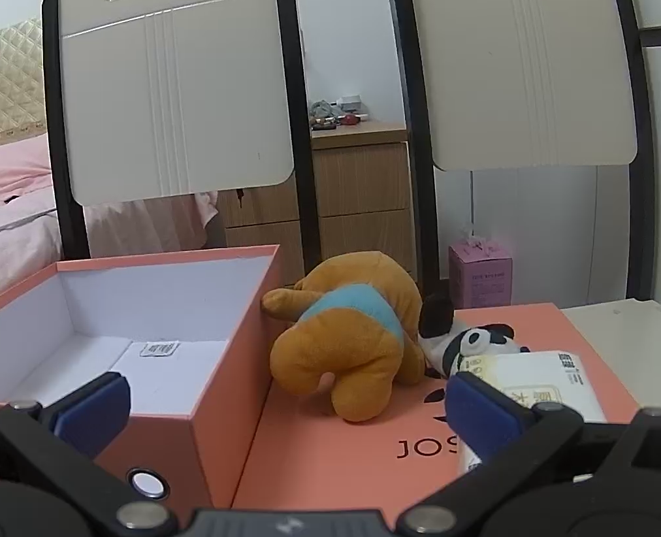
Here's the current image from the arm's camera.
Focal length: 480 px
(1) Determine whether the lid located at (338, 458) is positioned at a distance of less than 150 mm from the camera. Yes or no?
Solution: No.
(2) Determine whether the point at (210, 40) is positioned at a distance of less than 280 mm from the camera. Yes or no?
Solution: No.
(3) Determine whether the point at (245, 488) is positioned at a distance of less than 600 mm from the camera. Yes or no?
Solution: Yes.
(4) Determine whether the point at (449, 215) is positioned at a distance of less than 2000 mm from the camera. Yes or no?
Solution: Yes.
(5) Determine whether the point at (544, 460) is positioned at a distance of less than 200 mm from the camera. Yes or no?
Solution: Yes.
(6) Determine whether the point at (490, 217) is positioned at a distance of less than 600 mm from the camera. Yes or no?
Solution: No.
